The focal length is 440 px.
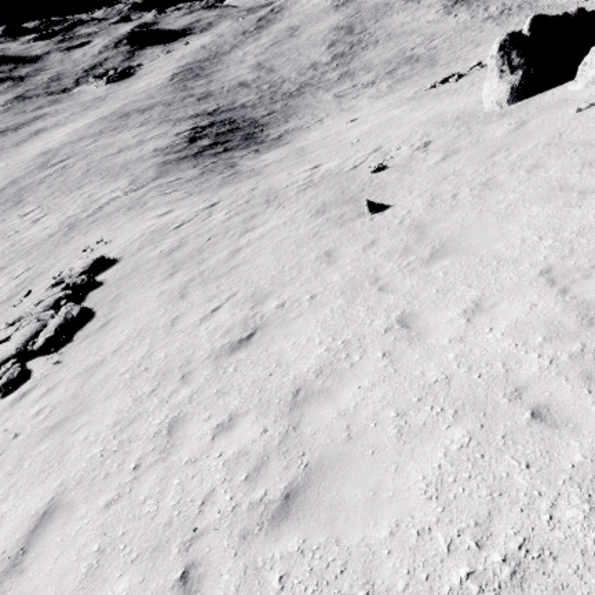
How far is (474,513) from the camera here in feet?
13.4

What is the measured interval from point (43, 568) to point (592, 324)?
7.69 meters

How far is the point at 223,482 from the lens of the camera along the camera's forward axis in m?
5.63

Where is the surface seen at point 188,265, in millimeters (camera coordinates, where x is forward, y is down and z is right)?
(14361, -1017, -3585)

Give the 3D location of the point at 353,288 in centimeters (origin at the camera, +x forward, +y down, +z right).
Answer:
(900, -16, 112)

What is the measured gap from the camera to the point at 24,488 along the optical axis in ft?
23.8

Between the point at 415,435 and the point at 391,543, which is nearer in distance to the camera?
the point at 391,543

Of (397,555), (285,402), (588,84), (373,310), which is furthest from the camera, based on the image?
(588,84)

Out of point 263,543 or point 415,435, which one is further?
point 415,435

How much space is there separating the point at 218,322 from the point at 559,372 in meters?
6.82

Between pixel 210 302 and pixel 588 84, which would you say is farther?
pixel 588 84

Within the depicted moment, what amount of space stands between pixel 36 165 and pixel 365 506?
54.9 m

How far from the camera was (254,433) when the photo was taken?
627cm

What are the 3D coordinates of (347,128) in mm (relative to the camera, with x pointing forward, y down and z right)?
(32325, -11919, 3533)

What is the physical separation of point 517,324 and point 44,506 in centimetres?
756

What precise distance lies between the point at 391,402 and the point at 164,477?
3.39m

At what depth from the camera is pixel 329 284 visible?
376 inches

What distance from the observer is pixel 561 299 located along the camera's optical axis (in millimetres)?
6204

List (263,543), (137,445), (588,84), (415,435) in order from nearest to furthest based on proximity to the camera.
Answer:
(263,543) → (415,435) → (137,445) → (588,84)

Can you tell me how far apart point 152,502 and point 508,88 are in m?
18.2

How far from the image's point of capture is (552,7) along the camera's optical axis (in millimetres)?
55908

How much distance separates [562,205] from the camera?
853 centimetres

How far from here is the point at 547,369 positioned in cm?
523
